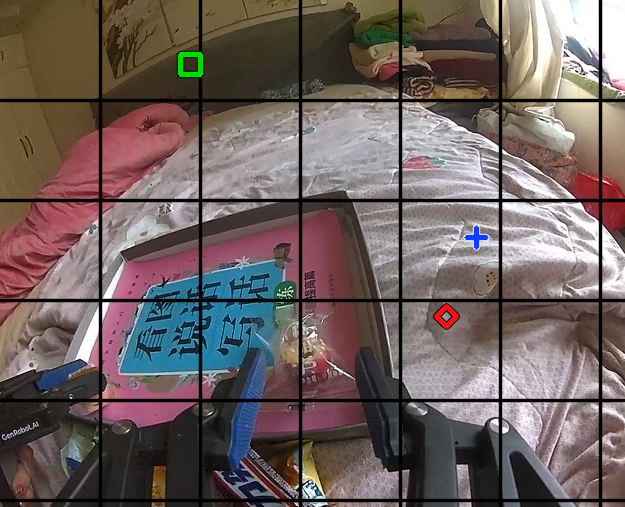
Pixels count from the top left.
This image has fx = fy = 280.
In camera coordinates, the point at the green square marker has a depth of 159 cm.
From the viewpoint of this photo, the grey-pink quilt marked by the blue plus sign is 22 cm away.
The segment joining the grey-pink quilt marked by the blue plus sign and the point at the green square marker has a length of 221 cm.
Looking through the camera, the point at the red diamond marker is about 18 cm away.
